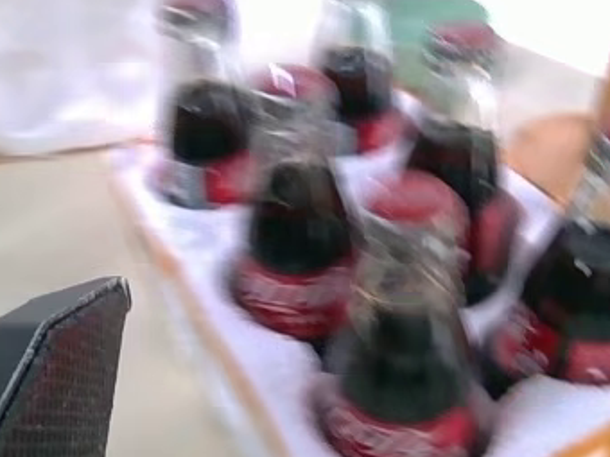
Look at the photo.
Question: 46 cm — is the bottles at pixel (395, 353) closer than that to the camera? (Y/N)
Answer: Y

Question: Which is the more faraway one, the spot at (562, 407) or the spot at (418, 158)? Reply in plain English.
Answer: Between the spot at (562, 407) and the spot at (418, 158), the one lying at greater depth is the spot at (418, 158).

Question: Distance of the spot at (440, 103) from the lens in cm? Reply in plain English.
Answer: The spot at (440, 103) sits 28 cm from the camera.

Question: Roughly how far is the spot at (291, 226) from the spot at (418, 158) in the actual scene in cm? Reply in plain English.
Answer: The spot at (418, 158) lies at a distance from the spot at (291, 226) of about 7 cm.

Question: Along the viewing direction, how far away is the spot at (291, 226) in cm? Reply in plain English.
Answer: The estimated depth of the spot at (291, 226) from the camera is 27 cm.

